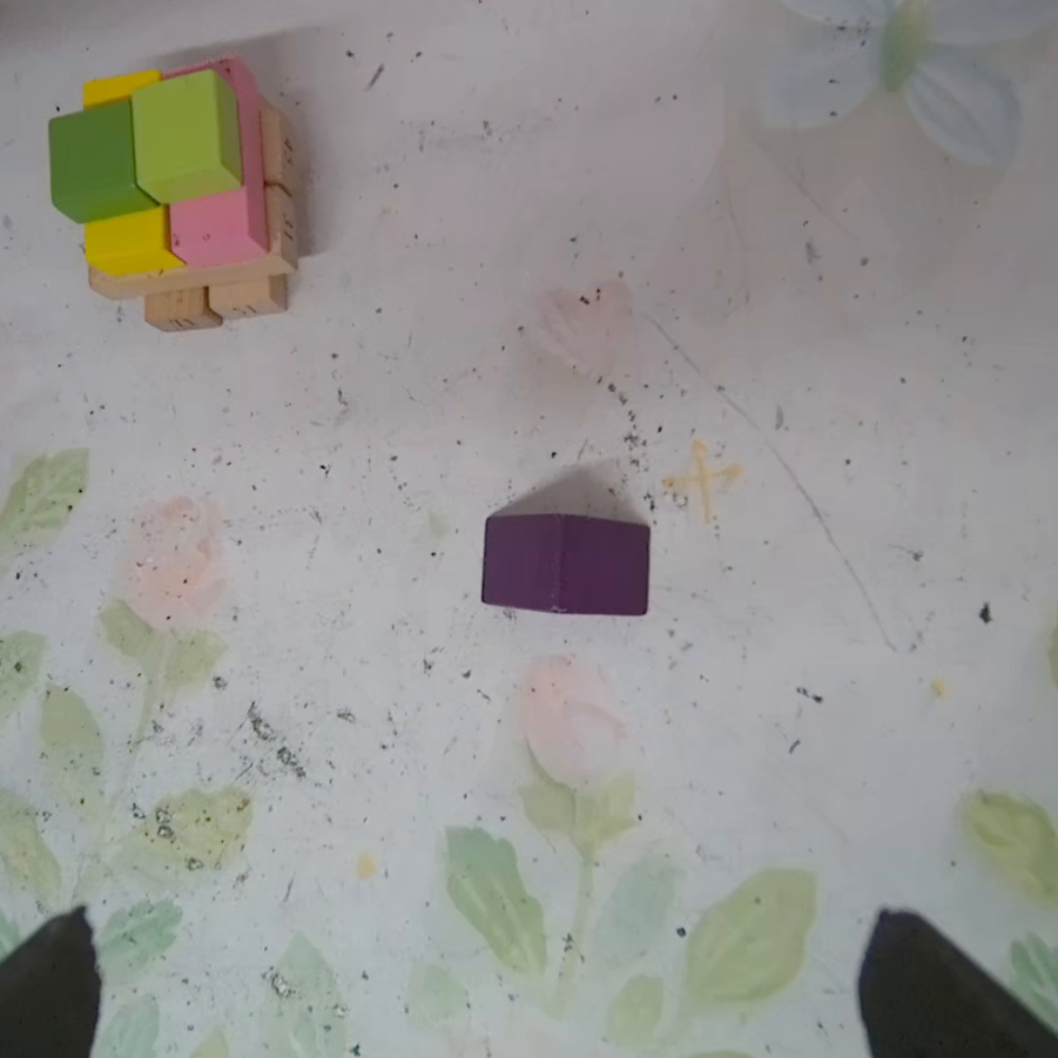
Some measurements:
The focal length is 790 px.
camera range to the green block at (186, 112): 24.8 cm
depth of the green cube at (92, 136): 25.5 cm
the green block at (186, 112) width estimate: 3.3 cm
